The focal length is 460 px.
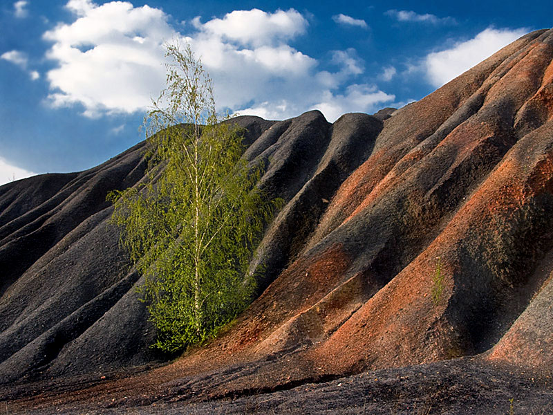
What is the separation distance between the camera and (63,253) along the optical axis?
29.4 m

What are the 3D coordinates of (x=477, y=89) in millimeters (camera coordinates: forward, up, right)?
(30078, 7711, 13183)

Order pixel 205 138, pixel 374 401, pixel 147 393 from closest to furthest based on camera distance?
pixel 374 401 → pixel 147 393 → pixel 205 138

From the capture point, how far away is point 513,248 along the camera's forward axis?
16.3m

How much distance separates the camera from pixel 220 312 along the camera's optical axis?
1883cm

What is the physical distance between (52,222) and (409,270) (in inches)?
1114

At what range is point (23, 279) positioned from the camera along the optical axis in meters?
28.9

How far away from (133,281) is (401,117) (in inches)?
832

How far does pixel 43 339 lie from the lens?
20.0m

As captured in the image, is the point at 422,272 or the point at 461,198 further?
the point at 461,198

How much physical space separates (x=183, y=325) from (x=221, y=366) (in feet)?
11.8

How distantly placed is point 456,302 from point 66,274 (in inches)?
839

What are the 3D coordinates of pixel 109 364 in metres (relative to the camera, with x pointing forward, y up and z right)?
(18.69, -6.39, -6.79)

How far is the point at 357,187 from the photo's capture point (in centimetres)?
2567

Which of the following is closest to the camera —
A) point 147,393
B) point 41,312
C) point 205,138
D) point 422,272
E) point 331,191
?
point 147,393

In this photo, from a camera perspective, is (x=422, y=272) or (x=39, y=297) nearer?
(x=422, y=272)

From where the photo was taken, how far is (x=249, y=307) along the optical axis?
1975cm

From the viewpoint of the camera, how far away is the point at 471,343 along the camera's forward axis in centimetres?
1377

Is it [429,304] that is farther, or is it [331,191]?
[331,191]

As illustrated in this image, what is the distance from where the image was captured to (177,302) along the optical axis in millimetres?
17891

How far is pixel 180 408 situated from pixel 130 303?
11419 mm

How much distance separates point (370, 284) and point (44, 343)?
14.1 metres

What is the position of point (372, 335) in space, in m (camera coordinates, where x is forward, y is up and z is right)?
(14.80, -4.13, 3.08)
